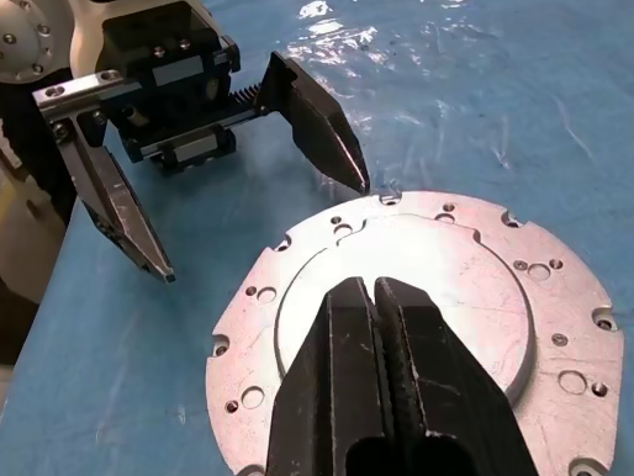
Q1. Along the viewing direction, how far away is the spot at (70, 252)? Give it in cm. Digits only.
A1. 21.8

Q2. Given the silver-grey lid at (468, 301) and the spot at (249, 185), return the one farther from the camera.
A2. spot at (249, 185)

Q3. For this image, determine the depth of the spot at (523, 343). Give it in cm. Digits only.
A3. 10.4

Q4. distance from camera to the spot at (606, 379)? Give it in cm. Digits only.
A4. 10.2

Q5. Give the depth of the spot at (131, 114) relative to the camera. Give it in cm. Digits only.
A5. 19.4

Q6. Between the spot at (305, 222) and the spot at (193, 311), which is at greater depth?
A6. spot at (193, 311)

